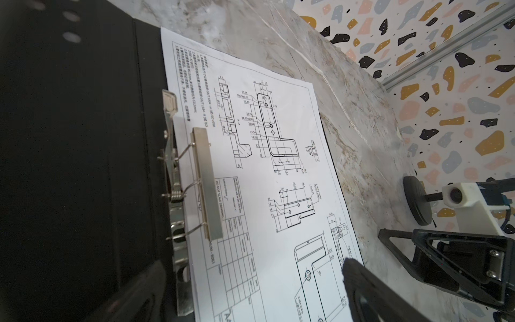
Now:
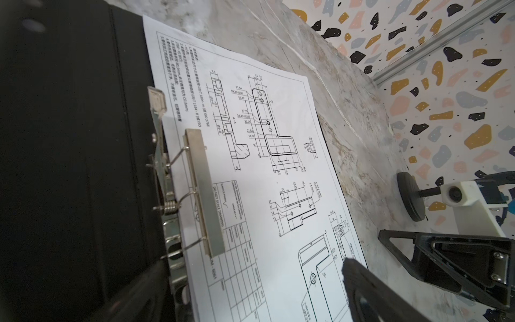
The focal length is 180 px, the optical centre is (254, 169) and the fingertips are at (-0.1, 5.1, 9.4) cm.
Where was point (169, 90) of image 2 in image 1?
[181, 93]
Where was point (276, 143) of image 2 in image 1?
[277, 145]
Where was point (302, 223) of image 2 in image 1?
[300, 222]
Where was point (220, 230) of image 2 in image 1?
[219, 219]
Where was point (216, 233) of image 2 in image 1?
[216, 220]
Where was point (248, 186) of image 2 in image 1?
[249, 183]
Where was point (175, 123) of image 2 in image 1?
[184, 123]
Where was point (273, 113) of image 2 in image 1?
[277, 117]
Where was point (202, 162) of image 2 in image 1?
[206, 157]
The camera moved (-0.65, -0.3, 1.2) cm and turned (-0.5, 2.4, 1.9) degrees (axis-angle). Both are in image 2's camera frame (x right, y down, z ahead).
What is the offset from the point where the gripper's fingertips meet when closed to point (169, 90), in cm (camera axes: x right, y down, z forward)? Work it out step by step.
Match in image 1: (181, 93)
Lens distortion: small
Corrected for the turn = (181, 93) rotated by (0.5, -2.4, -1.9) degrees = (169, 92)
Shift in y = 92 - 90 = 2 px, too small to triangulate
Estimated depth ≈ 13.0 cm
Right of the camera ≈ -6.1 cm
Down from the camera ≈ -5.4 cm
From the fingertips = (right, down, depth) - fingertips = (-6.1, -5.4, 13.0) - (-0.1, 5.1, 9.4) = (-6.0, -10.5, 3.6) cm
Between the fingers? no
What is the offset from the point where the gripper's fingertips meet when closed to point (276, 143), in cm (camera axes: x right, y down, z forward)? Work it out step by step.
Match in image 1: (277, 145)
Lens distortion: small
Corrected for the turn = (277, 145) rotated by (0.5, -2.4, -1.9) degrees = (269, 143)
Shift in x = 269 - 276 = -7 px, too small to triangulate
Estimated depth ≈ 18.8 cm
Right of the camera ≈ 2.3 cm
Down from the camera ≈ -2.5 cm
From the fingertips = (right, down, depth) - fingertips = (2.3, -2.5, 18.8) - (-0.1, 5.1, 9.4) = (2.4, -7.6, 9.4) cm
Between the fingers? no
